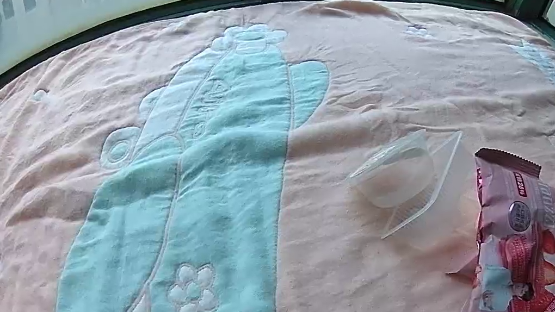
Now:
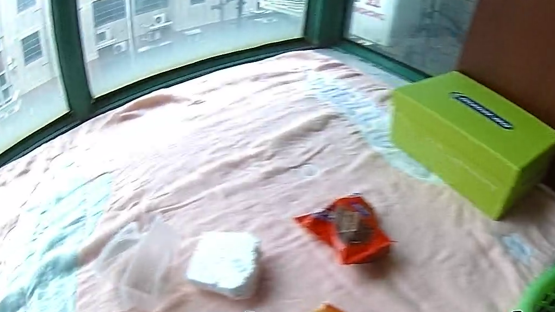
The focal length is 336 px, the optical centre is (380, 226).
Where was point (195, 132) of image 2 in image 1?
[428, 56]
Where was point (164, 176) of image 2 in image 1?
[405, 90]
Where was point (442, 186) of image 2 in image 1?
out of view
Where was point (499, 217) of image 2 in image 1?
out of view
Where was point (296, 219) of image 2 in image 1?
out of view
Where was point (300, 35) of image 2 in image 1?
out of view
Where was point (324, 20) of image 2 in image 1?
out of view
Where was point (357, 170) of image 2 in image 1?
out of view
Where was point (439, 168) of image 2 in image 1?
out of view
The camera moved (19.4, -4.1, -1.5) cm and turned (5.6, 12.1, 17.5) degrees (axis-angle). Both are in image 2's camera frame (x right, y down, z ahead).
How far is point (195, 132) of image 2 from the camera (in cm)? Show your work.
Match in image 1: (428, 56)
Lens distortion: too large to triangulate
Depth by eye: about 44.3 cm
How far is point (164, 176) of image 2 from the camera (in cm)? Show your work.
Match in image 1: (405, 90)
Lens distortion: too large to triangulate
Depth by eye: about 36.9 cm
